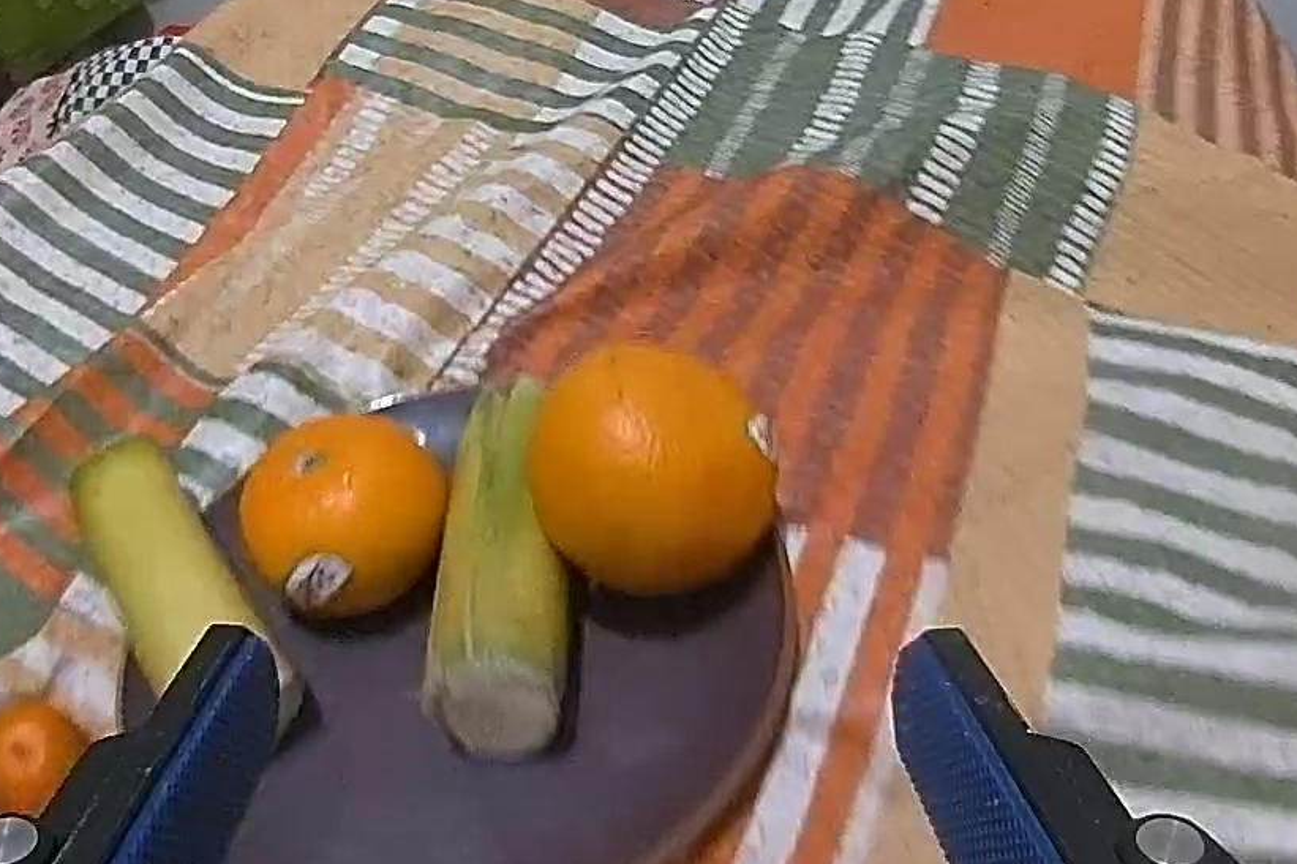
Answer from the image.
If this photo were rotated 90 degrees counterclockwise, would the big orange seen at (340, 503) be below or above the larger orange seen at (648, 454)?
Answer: below
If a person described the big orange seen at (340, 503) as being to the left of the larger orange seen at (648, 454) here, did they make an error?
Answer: no
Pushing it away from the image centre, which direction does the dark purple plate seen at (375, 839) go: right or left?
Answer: left
